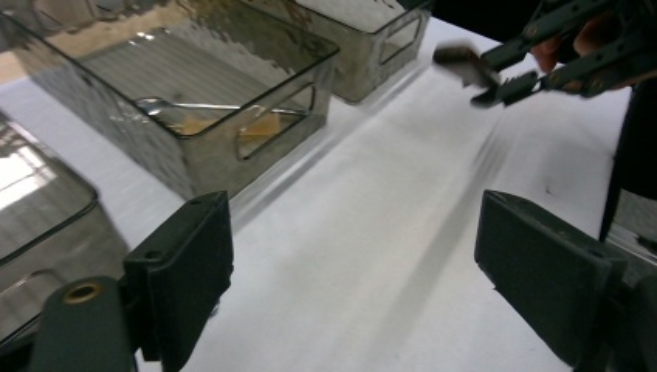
[request] What distance separates the point at [98, 65] from the camera (inches)?
[reply] 13.4 inches.
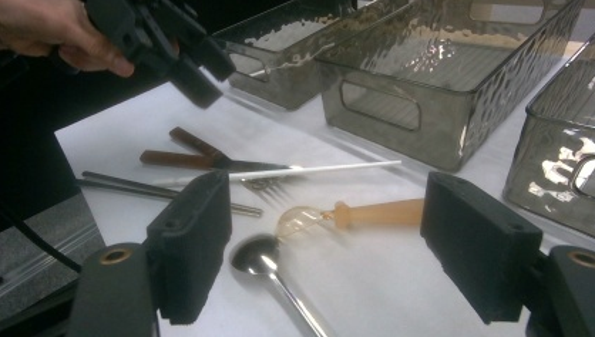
[request] What distance separates the point at [299, 269] from the camera (inches)?
[reply] 8.6 inches.
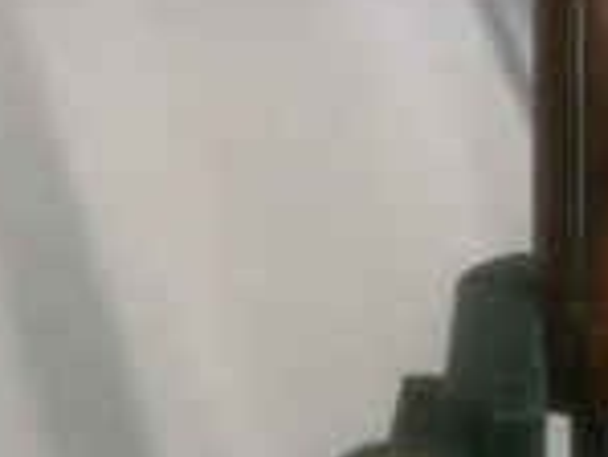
[request] What distance separates the point at [169, 18] from the camera (inches)?
[reply] 8.3 inches.
